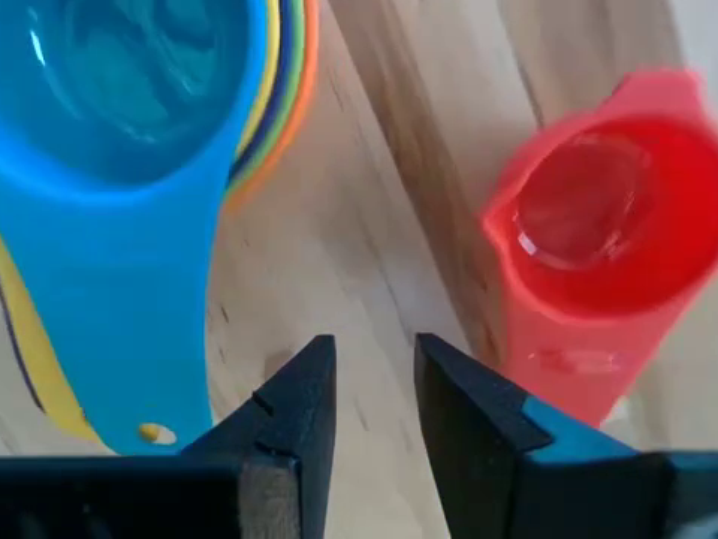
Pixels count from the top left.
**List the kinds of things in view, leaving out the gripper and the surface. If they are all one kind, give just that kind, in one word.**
Cups

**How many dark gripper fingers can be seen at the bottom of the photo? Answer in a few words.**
Two fingers

**I need the actual distance from the red cup @ column 617, row 195 to the spot at column 371, row 110, not the on-screen one. Give it in cm.**
7.7 centimetres

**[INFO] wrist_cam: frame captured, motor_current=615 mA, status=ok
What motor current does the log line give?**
The log line gives a motor current of 615 mA.

**Which is closer to where the photo was taken from, the spot at column 59, row 237 or the red cup @ column 617, row 195?**
The spot at column 59, row 237

**Can you tell me which is farther away, the spot at column 365, row 412 or the spot at column 494, row 397?**
The spot at column 365, row 412

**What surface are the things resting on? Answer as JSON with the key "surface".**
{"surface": "light wood"}

